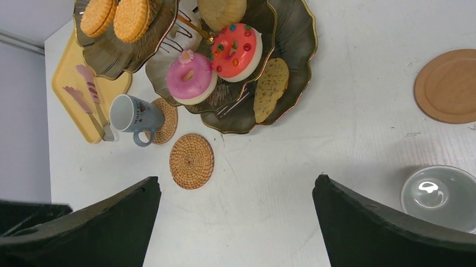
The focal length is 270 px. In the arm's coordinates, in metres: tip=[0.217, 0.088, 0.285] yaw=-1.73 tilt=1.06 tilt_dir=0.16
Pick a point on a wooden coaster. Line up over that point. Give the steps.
Wooden coaster: pixel (456, 91)
Spot straight below the gripper: (331, 176)
Gap right in the picture ≈ 0.150 m
Gap up in the picture ≈ 0.101 m
Picture right, in the arm's axes = (cos(yaw), sin(yaw)) = (cos(-1.73), sin(-1.73)) = (-0.159, -0.987)
Picture up, in the arm's axes = (-sin(yaw), cos(yaw)) = (0.987, -0.159)
Move = gap right × picture right + gap up × picture up = 0.150 × (-0.159, -0.987) + 0.101 × (0.987, -0.159) = (0.076, -0.164) m
Goal = tip + move = (0.217, 0.088) + (0.076, -0.164) = (0.293, -0.076) m
Distance to move = √(0.076² + (-0.164)²) = 0.181 m
Lined up already (within 0.02 m)? 0.181 ≥ 0.02, so no
